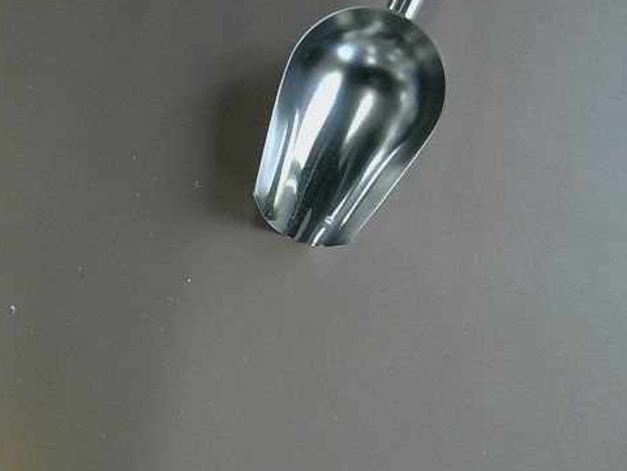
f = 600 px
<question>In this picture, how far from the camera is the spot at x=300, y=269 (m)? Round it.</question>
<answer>Approx. 0.39 m.</answer>
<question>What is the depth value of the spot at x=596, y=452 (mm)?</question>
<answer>Approx. 400 mm.</answer>
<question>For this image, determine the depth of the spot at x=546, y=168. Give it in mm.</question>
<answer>Approx. 405 mm.</answer>
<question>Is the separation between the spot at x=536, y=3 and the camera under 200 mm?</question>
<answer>No.</answer>
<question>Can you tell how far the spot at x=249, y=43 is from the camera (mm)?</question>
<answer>Approx. 394 mm.</answer>
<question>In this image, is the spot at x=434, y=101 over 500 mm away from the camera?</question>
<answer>No.</answer>
